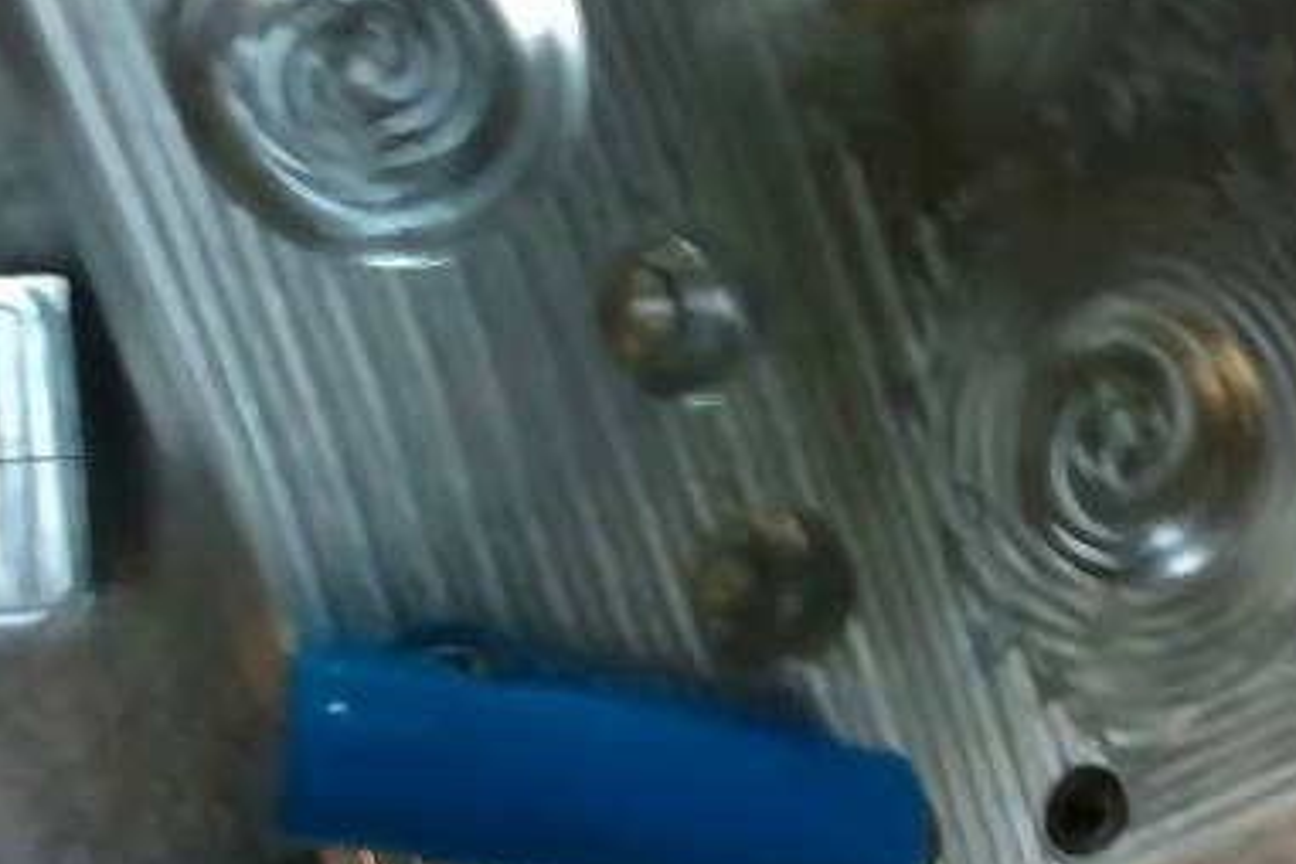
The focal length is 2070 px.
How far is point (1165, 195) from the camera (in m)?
0.230
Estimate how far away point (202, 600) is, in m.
0.260
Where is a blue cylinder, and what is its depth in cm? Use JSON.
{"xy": [416, 756], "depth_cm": 19.7}
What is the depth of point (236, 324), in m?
0.203
